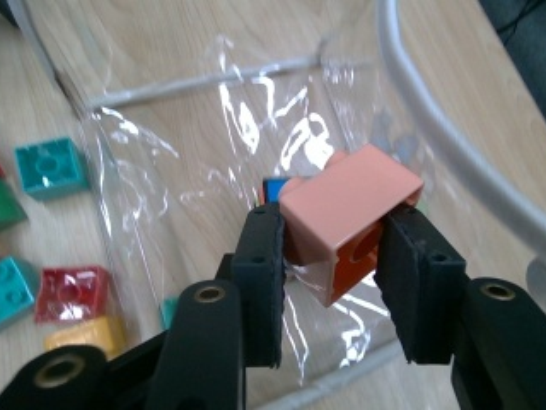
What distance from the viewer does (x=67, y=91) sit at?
23.8 cm

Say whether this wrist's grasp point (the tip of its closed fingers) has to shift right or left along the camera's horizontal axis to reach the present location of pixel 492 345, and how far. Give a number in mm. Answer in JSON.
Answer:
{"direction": "right", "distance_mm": 17}

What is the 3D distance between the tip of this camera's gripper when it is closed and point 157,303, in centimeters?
17.6

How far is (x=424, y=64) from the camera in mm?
339

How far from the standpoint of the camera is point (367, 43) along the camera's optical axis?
336 mm

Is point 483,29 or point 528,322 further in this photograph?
point 483,29

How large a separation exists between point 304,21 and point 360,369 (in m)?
0.291

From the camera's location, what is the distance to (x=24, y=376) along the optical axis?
5.5 cm

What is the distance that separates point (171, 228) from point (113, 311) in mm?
64

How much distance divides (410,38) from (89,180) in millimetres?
304

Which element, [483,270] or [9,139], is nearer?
[9,139]

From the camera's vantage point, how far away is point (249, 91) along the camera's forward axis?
30.3 centimetres

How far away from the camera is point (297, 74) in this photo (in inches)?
12.36

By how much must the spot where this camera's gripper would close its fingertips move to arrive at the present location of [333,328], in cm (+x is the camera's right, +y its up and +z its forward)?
(2.5, -8.0, 14.7)

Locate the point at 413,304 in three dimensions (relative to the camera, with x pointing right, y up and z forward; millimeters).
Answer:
(28, -20, 73)

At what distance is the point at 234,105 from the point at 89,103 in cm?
10.4

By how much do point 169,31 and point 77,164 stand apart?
5.47 inches

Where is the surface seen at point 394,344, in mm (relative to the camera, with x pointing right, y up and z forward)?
(87, -99, 258)

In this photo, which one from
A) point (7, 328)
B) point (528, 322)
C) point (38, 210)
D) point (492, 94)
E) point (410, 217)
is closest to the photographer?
point (528, 322)

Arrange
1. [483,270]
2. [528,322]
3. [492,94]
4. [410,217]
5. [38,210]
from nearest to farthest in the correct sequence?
[528,322]
[410,217]
[38,210]
[483,270]
[492,94]

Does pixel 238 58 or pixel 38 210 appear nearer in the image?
pixel 38 210

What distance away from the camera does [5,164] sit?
0.855 ft

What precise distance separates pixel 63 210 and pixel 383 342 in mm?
237

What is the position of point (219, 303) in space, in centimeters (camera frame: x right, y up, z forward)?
(-0.9, -1.7, 6.6)

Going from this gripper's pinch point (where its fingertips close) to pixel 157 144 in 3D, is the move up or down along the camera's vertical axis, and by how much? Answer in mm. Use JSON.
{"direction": "up", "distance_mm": 51}

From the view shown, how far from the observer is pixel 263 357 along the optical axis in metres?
0.076

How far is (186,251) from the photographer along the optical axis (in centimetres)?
26.1
